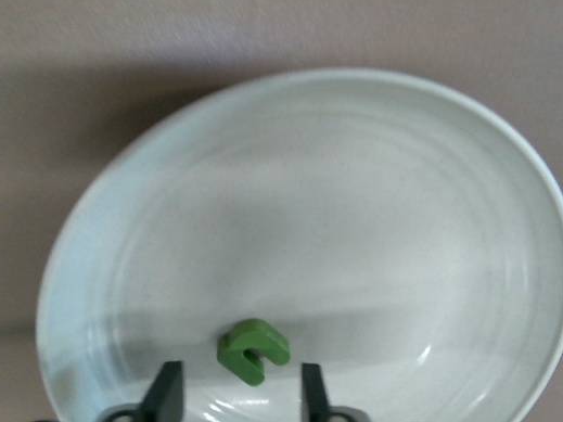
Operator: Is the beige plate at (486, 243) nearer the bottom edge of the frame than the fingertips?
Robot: No.
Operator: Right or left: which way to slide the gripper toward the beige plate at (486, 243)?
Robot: Should be right.
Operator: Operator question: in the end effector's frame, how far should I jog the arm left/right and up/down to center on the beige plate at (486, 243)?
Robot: The gripper should go 97mm right and 55mm up.
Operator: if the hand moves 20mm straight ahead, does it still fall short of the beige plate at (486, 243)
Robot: No.
